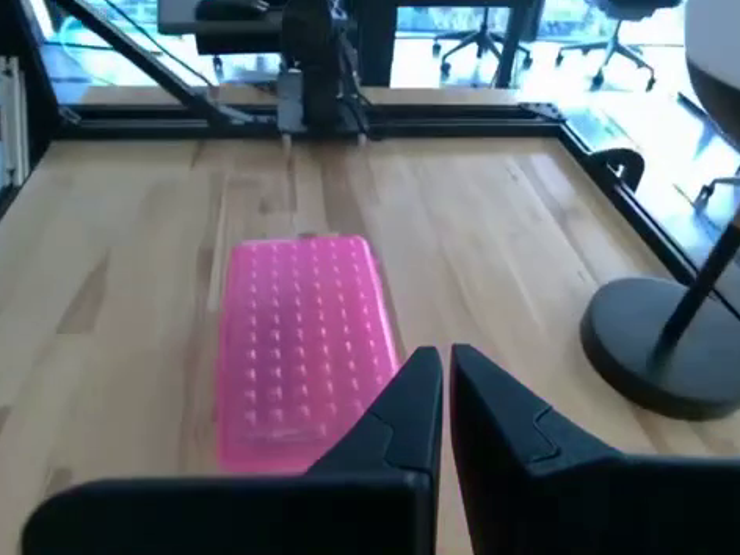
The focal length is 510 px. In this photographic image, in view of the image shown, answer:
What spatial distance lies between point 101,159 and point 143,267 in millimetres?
232

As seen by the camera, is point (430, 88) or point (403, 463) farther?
point (430, 88)

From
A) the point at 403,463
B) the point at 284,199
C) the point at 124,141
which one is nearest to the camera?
the point at 403,463

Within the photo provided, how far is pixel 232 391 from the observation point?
1.129ft

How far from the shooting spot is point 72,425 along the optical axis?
0.386 meters

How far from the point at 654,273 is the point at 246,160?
51.0cm

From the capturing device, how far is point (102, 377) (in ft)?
1.372

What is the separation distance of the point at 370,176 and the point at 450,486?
412 mm

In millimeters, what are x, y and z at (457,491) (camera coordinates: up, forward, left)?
(-152, 360, -62)

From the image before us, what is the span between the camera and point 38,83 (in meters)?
0.642

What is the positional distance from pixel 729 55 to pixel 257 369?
0.344m

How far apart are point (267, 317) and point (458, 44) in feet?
9.495

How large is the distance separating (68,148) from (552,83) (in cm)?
284.4

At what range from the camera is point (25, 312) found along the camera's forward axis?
465mm

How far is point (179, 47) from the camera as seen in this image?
0.924 m

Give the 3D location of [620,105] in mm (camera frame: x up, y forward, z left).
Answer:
(951, 2769, -1386)

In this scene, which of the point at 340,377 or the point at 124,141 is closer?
the point at 340,377

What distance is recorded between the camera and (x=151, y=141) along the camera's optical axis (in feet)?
2.288

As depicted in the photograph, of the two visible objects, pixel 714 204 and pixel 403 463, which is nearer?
pixel 403 463

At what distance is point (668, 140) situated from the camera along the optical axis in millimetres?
2486

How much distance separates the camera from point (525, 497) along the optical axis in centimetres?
5.6

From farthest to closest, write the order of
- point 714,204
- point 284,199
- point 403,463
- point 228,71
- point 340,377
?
point 714,204, point 228,71, point 284,199, point 340,377, point 403,463

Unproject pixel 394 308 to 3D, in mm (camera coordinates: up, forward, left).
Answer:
(-29, 488, -24)
